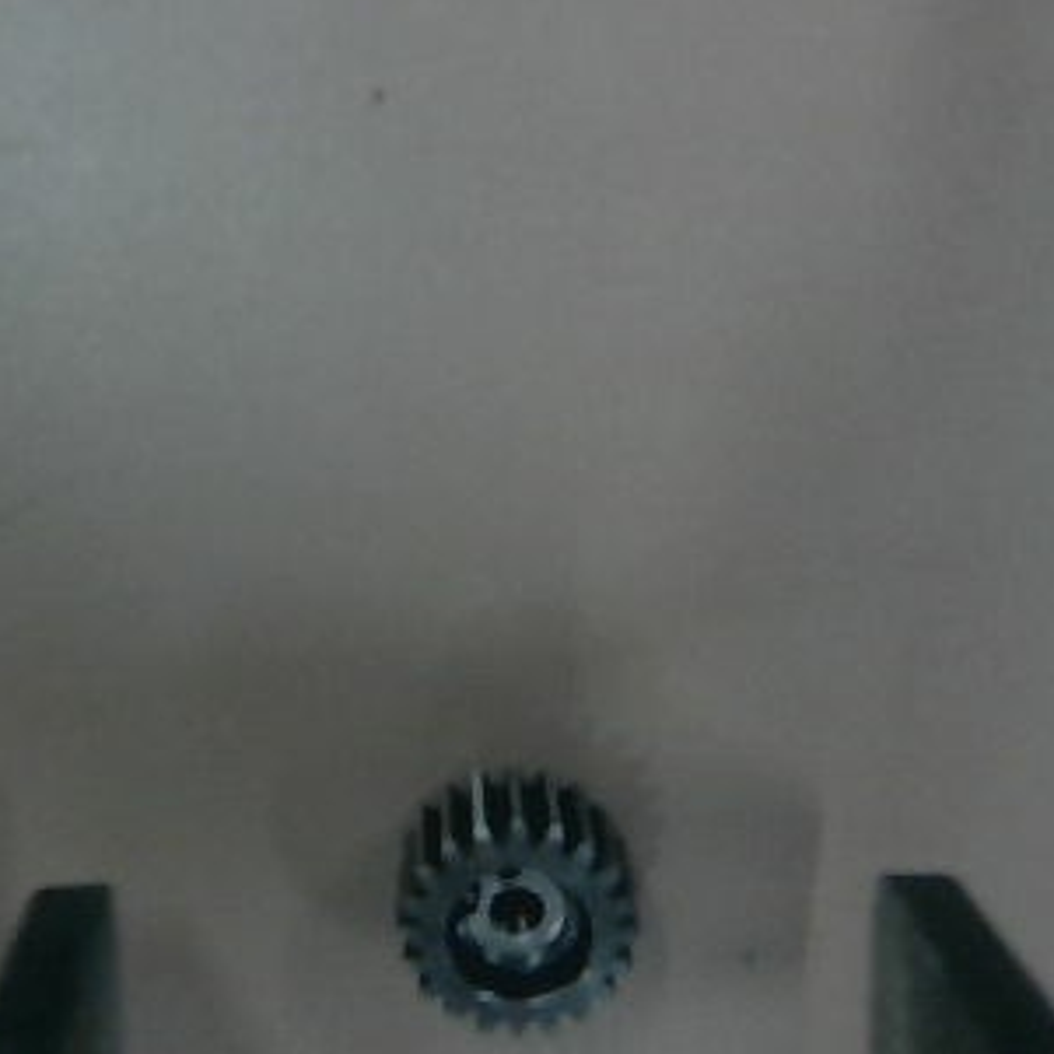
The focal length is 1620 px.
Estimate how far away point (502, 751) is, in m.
0.153
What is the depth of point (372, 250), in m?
0.143
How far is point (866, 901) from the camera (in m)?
0.156
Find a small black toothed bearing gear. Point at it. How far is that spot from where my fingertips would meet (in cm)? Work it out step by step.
Where the fingertips would meet: at (489, 946), depth ≈ 16.0 cm
Small black toothed bearing gear: at (519, 919), depth ≈ 15.2 cm
Ahead = object depth - fingertip depth = 15.2 - 16.0 = -0.8 cm
Right of the fingertips ≈ 0.2 cm
Down from the fingertips ≈ -0.6 cm
Straight-line distance = sqrt(ahead^2 + right^2 + down^2) = sqrt((-0.8)^2 + 0.2^2 + (-0.6)^2) = 1.0 cm
